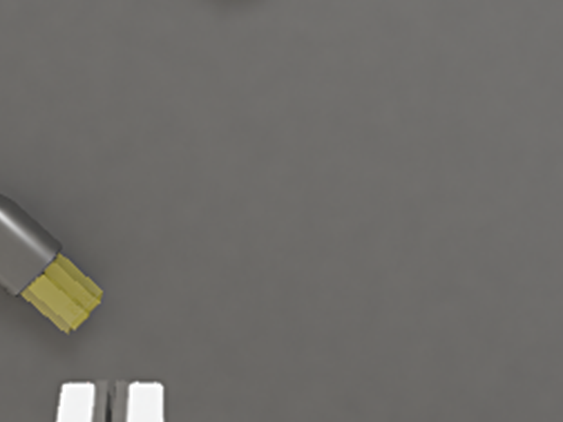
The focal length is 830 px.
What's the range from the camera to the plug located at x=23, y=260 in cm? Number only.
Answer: 18.3
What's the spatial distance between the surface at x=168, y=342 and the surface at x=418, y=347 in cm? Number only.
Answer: 6.3
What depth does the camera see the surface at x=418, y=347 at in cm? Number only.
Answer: 21.2
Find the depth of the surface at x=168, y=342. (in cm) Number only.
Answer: 20.5
